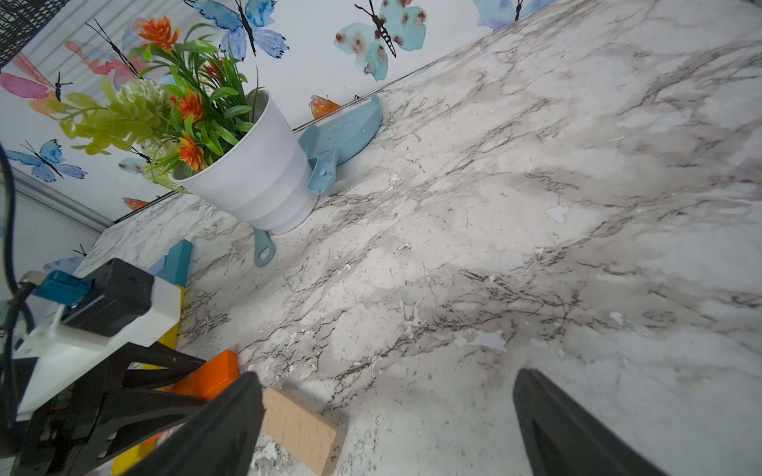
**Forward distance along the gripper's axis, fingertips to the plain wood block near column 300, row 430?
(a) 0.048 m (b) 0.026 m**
(a)

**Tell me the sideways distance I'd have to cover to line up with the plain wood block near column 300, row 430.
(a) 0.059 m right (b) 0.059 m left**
(b)

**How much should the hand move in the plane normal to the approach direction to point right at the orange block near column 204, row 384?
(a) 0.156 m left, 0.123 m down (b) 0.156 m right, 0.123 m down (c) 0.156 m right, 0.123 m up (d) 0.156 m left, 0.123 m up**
(a)

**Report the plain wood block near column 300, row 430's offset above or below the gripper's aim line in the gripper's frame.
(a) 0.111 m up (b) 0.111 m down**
(b)

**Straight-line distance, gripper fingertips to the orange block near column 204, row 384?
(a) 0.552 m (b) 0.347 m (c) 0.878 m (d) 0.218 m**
(d)

